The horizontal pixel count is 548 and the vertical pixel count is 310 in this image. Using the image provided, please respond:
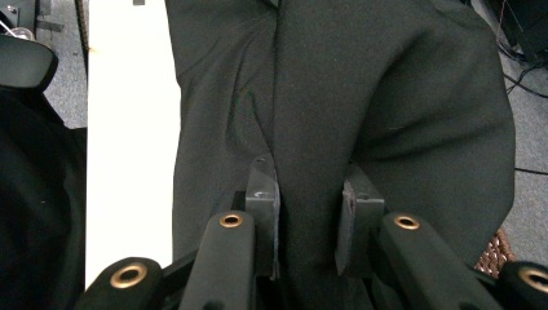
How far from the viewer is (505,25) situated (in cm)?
142.0

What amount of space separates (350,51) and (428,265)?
5.8cm

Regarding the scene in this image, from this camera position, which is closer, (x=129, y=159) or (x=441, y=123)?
(x=441, y=123)

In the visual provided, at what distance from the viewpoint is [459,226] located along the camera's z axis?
0.100 meters

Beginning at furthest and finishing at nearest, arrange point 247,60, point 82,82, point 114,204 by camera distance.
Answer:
point 82,82 → point 114,204 → point 247,60

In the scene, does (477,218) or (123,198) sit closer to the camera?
(477,218)

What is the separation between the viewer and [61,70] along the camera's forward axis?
117.0 cm

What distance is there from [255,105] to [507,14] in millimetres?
1885

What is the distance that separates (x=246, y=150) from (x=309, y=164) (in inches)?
1.15

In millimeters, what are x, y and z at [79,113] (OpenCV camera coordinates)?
(-785, -169, 1128)

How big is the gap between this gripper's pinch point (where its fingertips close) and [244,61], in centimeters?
5.5

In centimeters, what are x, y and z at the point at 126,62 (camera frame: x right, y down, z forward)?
(-24.8, -15.5, 47.0)

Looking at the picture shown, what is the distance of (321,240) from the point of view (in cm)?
8.2

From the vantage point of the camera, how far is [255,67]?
0.121 meters

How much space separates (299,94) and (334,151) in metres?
0.019

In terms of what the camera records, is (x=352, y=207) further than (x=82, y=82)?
No

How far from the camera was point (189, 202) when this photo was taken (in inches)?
4.28

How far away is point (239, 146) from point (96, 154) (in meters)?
0.402

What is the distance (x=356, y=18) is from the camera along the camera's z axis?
0.079 meters

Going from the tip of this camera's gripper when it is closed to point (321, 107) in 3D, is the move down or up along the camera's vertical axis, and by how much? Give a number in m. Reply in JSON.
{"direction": "up", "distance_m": 0.020}

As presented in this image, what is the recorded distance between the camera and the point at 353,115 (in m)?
0.081

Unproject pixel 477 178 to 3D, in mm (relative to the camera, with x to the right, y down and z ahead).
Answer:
(77, 9, 106)

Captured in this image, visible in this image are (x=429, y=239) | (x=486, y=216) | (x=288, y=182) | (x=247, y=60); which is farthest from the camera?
(x=247, y=60)

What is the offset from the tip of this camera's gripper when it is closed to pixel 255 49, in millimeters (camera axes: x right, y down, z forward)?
(-17, -54, 13)

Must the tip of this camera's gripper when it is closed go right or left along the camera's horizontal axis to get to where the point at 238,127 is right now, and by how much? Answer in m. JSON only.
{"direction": "left", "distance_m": 0.022}

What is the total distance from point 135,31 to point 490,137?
54.4 centimetres

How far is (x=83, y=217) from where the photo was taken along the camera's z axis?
46.5 cm
